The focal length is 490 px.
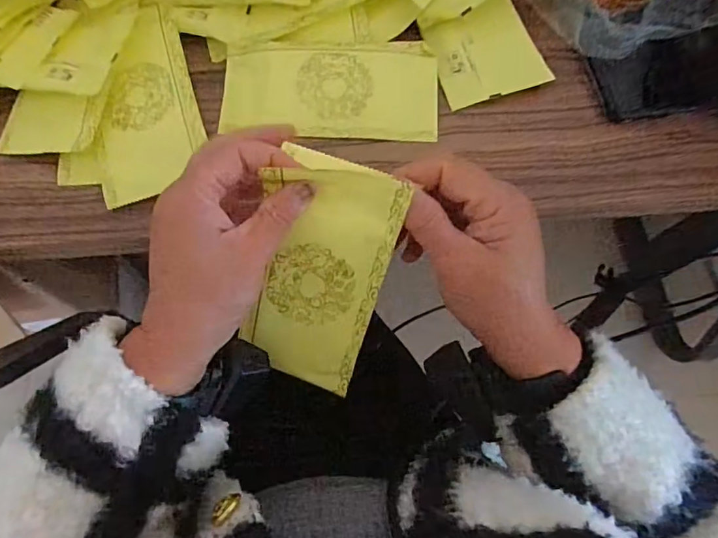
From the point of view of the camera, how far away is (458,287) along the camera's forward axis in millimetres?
279

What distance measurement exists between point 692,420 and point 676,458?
46.48 inches

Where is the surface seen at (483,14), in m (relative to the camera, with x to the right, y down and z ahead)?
(0.101, -0.211, 0.424)

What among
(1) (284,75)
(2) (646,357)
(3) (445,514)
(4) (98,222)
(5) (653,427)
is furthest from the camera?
(2) (646,357)

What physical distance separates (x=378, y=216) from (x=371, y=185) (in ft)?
0.06

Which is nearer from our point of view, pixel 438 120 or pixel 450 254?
pixel 450 254

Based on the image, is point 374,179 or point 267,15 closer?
point 374,179

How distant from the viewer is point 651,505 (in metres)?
0.28

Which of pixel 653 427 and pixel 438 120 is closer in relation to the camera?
pixel 653 427

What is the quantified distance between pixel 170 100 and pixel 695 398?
1346mm

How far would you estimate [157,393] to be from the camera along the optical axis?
23.8 cm

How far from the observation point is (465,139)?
405 millimetres

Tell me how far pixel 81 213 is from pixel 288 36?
8.61 inches

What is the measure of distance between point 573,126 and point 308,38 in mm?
225

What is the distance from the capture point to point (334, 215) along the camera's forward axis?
11.33 inches

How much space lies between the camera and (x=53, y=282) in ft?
2.76

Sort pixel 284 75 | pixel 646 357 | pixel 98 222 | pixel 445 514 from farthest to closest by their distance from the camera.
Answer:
pixel 646 357, pixel 284 75, pixel 98 222, pixel 445 514

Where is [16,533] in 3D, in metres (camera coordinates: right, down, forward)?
(-0.168, 0.130, 0.225)

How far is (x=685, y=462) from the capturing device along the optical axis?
0.977 ft

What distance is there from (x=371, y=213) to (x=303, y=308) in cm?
8.2

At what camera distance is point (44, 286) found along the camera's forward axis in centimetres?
82.0

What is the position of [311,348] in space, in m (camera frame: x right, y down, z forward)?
(-0.033, 0.054, 0.335)

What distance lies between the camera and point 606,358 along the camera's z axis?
291 millimetres
